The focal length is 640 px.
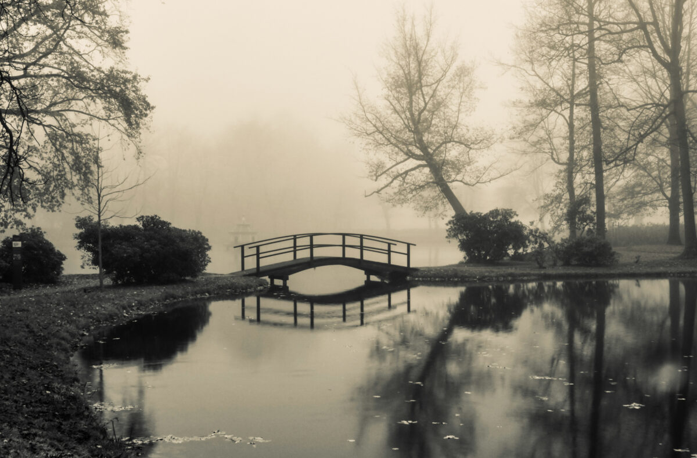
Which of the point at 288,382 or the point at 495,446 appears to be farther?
the point at 288,382

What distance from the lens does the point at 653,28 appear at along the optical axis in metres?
30.8

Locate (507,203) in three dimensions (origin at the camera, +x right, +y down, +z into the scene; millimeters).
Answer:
(17806, -2854, 71000)

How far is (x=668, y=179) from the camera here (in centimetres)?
3631

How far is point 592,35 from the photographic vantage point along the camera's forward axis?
29141mm

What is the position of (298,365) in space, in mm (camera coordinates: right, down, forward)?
(-804, 2193, 10172)

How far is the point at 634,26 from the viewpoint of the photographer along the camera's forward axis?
28.4m

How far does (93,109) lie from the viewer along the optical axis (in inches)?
1055

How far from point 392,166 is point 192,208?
45.0 m

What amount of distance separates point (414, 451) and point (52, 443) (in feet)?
11.5

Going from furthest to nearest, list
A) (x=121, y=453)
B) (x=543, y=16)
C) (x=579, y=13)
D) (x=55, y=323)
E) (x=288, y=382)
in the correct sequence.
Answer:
(x=543, y=16), (x=579, y=13), (x=55, y=323), (x=288, y=382), (x=121, y=453)

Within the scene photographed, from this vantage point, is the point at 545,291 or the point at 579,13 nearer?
the point at 545,291

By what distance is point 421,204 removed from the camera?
3469 centimetres

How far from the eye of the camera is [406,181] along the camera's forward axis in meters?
33.7

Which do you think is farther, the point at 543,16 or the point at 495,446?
the point at 543,16

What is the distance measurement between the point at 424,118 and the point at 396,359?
960 inches

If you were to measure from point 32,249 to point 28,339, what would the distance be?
1215cm

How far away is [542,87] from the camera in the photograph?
112ft

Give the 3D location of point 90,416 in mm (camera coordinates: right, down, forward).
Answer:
(-2954, 2151, 7289)

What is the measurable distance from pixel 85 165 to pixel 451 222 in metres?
15.4

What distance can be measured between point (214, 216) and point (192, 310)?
60.5 m

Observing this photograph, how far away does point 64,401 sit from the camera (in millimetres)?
7707

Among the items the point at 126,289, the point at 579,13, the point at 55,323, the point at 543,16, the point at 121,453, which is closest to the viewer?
the point at 121,453
